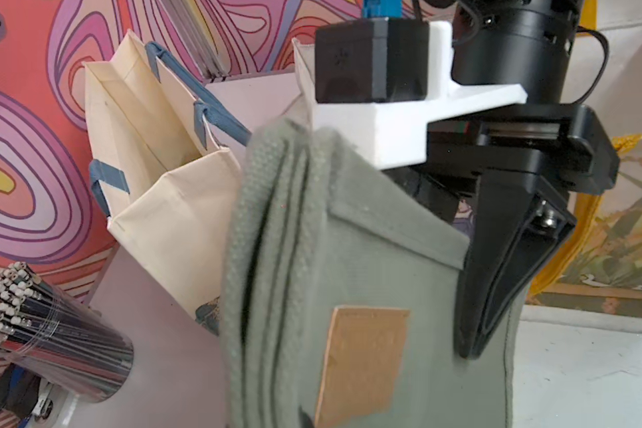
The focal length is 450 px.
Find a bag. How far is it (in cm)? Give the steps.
Position in the image: (166, 207)
Opposite edges: (113, 235), (232, 117)
Size in the image = √((232 - 113)² + (235 - 117)²) = 168 px
Physical size ≈ 15.5 cm
Distance from the camera = focal length · physical size / size in the image = 450 · 15.5 / 168 = 41.5 cm
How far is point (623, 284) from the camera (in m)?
0.371
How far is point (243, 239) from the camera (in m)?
0.075
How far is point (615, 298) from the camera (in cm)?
39.6
